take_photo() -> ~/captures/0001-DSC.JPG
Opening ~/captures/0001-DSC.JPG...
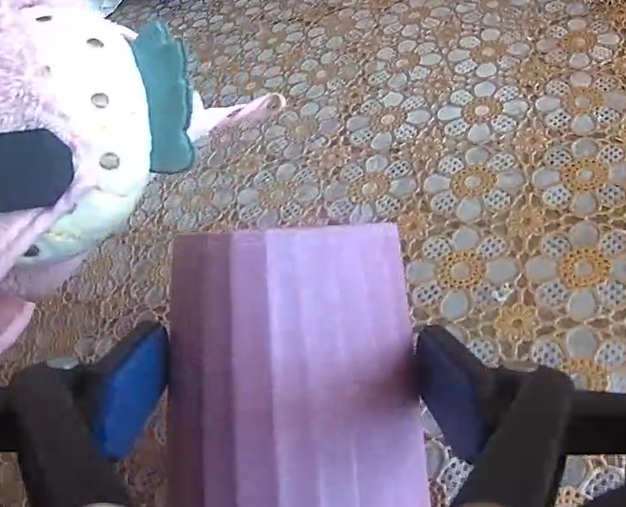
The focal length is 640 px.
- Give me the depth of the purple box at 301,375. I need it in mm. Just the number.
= 120
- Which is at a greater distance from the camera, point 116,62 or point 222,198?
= point 222,198
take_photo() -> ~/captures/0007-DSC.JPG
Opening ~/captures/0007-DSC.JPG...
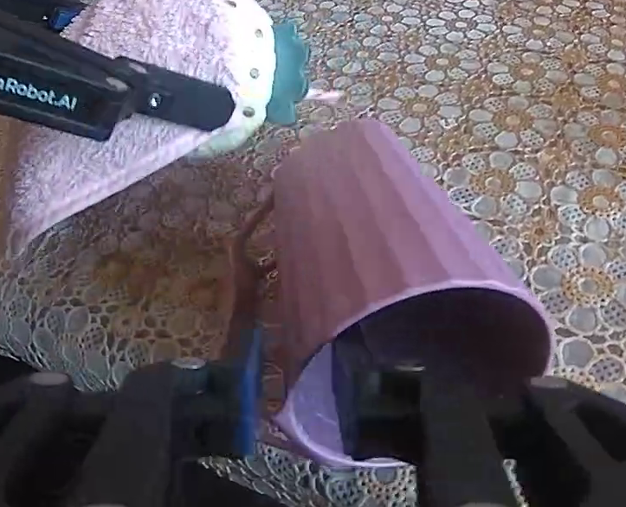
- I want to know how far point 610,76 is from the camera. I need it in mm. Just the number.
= 310
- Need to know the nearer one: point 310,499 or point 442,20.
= point 310,499
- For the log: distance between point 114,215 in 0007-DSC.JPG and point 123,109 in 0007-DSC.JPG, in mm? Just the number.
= 119
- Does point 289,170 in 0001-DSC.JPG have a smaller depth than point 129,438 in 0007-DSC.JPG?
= Nope.
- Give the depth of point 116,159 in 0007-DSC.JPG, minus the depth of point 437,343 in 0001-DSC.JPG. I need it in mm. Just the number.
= 89
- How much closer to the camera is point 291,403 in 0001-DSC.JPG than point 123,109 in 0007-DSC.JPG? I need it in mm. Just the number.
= 75
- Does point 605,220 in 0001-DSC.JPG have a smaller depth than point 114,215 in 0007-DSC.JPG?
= Yep.
